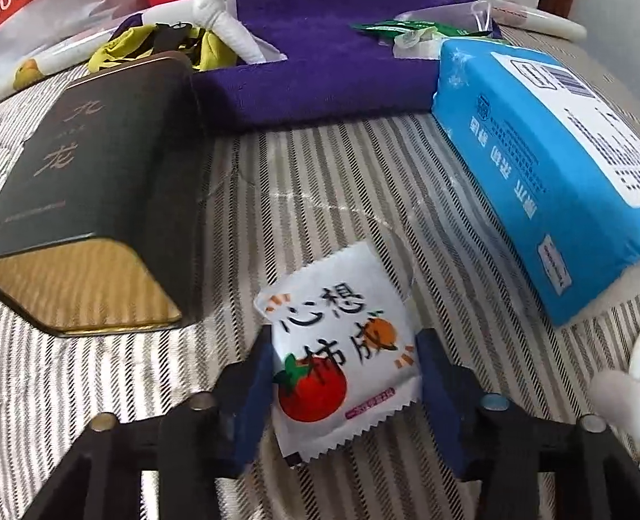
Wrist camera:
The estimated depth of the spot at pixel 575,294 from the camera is 4.0 inches.
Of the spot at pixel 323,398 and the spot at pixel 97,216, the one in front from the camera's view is the spot at pixel 97,216.
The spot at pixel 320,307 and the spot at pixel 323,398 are 1.2 inches apart.
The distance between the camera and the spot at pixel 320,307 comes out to 4.6 inches.
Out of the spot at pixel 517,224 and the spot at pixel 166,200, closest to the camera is the spot at pixel 166,200.
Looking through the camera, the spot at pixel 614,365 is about 4.5 inches away.
